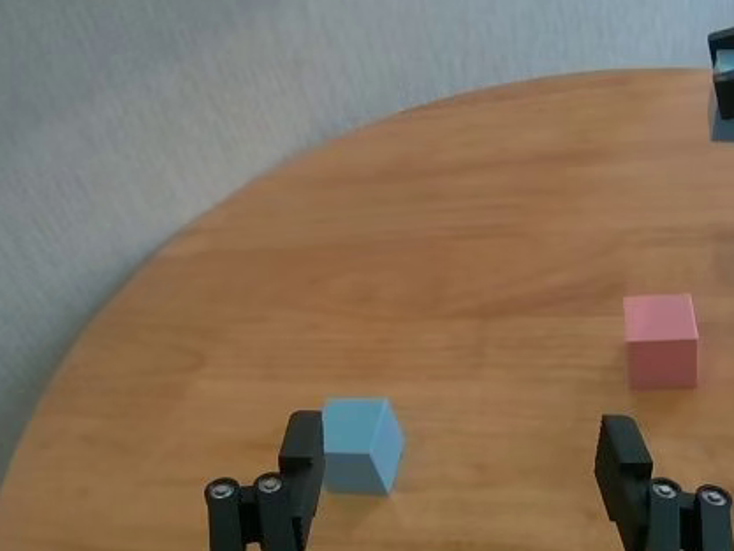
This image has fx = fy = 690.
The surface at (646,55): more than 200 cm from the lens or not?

no

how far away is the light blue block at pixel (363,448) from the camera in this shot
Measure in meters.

0.293 m

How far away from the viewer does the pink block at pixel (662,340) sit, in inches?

11.4 in

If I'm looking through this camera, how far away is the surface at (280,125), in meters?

0.601 m

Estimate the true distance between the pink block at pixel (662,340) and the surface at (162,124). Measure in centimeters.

39.5 cm

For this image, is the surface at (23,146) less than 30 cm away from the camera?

no

